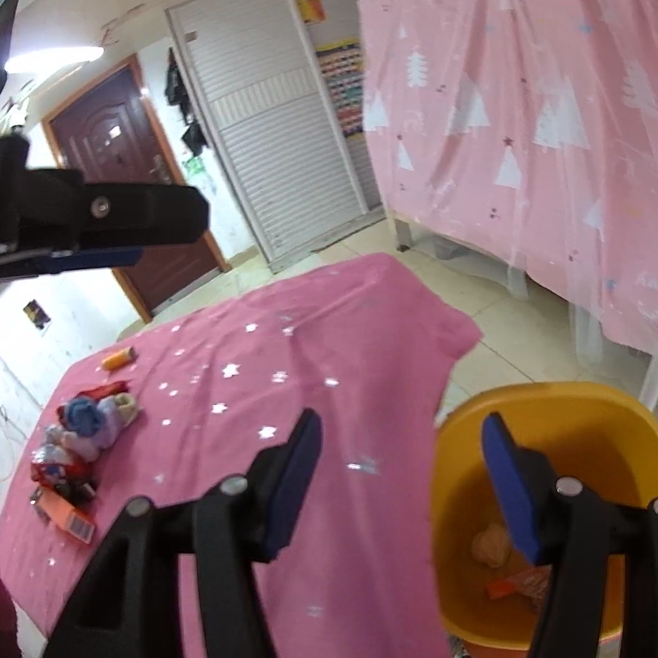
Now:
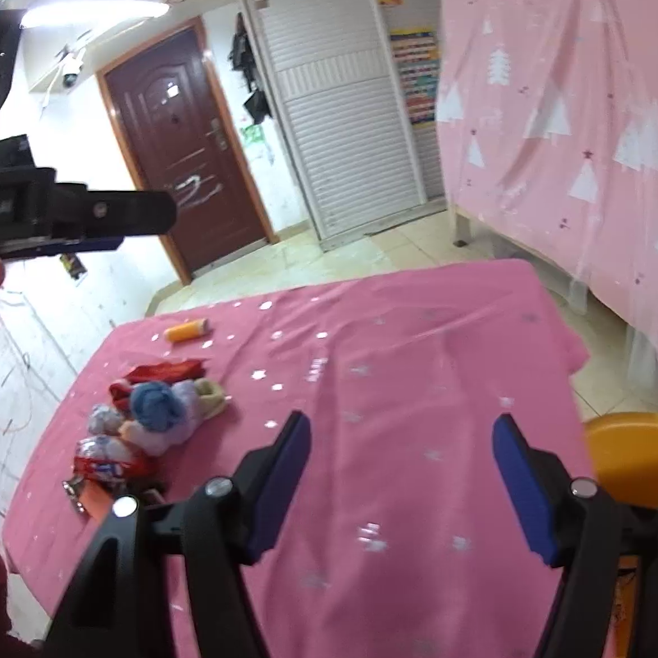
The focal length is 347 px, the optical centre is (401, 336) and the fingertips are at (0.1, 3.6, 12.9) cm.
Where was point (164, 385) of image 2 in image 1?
[90, 400]
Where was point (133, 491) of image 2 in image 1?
[74, 488]
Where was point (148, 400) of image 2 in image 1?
[75, 410]
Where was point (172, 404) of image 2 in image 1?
[95, 413]
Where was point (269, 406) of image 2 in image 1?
[166, 409]
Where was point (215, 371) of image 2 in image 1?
[135, 388]
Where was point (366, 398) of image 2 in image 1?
[230, 392]
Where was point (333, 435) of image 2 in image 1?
[203, 425]
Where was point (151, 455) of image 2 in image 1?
[88, 460]
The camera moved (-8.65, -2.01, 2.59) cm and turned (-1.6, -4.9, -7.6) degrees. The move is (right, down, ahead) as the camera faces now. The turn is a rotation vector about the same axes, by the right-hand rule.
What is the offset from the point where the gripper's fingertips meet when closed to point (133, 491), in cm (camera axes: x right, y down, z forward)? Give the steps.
Same point in image 1: (74, 488)
Lens distortion: too large to triangulate
Estimated depth: about 16.2 cm
Right of the camera: about -18.0 cm
Down from the camera: about 10.4 cm
Offset = (right, down, depth) - fingertips = (-18.0, 10.4, 16.2) - (0.1, 3.6, 12.9) = (-18.1, 6.8, 3.3) cm
Between the fingers? no
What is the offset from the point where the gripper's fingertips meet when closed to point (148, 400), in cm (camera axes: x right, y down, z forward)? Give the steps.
Same point in image 1: (75, 410)
Lens distortion: significant, but it mostly cancels in the depth
With the camera's turn undone = (75, 410) rotated by (1.6, 4.9, 7.6) degrees = (122, 357)
Shift in y = 357 - 400 = -43 px
Pixels from centre = 357 - 336 = 21 px
Depth = (focal length * move down - pixels from centre * move ahead) / shift = (347 * (-2.01) - 21 * 2.59) / (-43) = (-697.47 - 54.39) / (-43) = -751.86 / (-43) = 17.5 cm
Right of the camera: about -16.2 cm
Down from the camera: about 4.0 cm
Offset = (right, down, depth) - fingertips = (-16.2, 4.0, 17.5) - (0.1, 3.6, 12.9) = (-16.3, 0.4, 4.6) cm
Between the fingers? no
